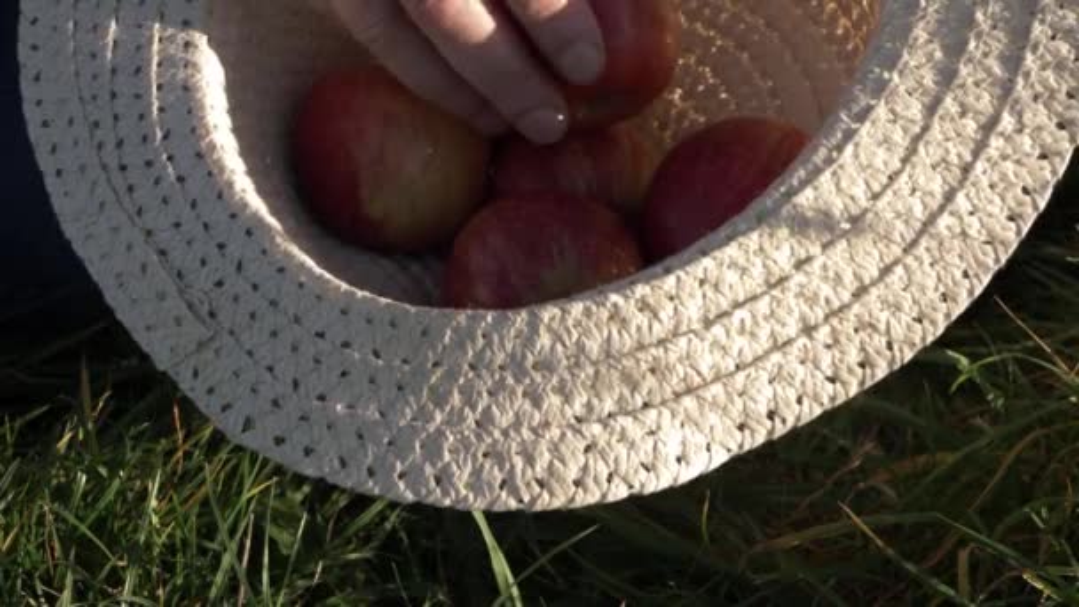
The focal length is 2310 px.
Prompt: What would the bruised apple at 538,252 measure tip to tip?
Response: 0.066 metres.

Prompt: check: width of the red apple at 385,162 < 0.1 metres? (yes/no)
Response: Yes.

